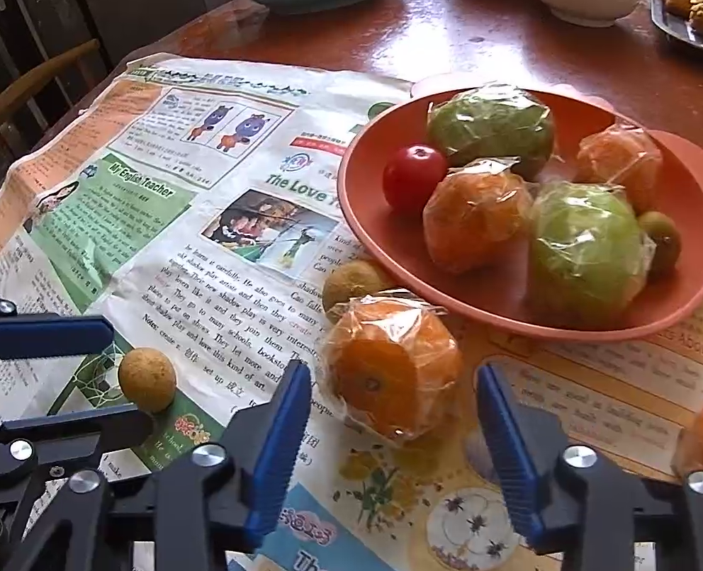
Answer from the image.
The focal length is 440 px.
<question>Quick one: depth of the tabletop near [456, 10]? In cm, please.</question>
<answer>roughly 33 centimetres</answer>
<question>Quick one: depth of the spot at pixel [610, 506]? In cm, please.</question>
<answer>roughly 6 centimetres</answer>
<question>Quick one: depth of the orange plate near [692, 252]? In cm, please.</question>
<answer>roughly 13 centimetres</answer>
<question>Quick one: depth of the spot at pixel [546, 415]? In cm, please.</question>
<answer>roughly 9 centimetres</answer>
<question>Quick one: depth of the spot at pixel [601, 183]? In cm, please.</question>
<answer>roughly 14 centimetres</answer>
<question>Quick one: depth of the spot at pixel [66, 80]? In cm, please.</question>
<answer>roughly 115 centimetres</answer>
